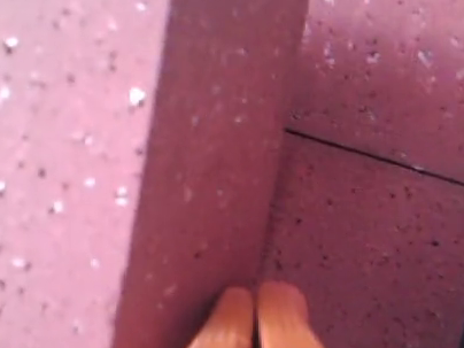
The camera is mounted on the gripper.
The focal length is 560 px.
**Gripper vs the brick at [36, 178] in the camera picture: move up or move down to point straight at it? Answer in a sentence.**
Shift up, then it points at the brick at [36, 178].

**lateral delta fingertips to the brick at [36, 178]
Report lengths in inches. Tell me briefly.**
Looks like 1.5 inches left.

